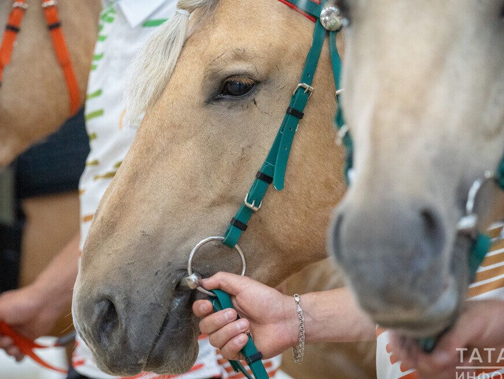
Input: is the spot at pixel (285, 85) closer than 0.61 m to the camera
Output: Nope.
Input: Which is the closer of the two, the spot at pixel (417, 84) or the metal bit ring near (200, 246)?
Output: The spot at pixel (417, 84).
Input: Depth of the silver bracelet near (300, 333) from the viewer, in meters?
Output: 1.233 m.
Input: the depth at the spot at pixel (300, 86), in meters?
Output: 1.244 m.
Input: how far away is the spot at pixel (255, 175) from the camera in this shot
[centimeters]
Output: 125.7 cm.
